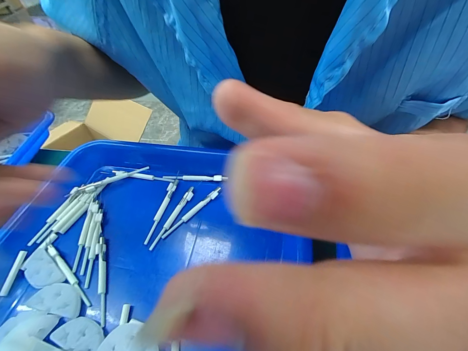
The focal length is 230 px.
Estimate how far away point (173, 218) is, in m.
0.21
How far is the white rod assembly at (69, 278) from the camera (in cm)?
18.7
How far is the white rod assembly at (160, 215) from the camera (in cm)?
22.0
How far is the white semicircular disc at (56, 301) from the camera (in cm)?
17.2
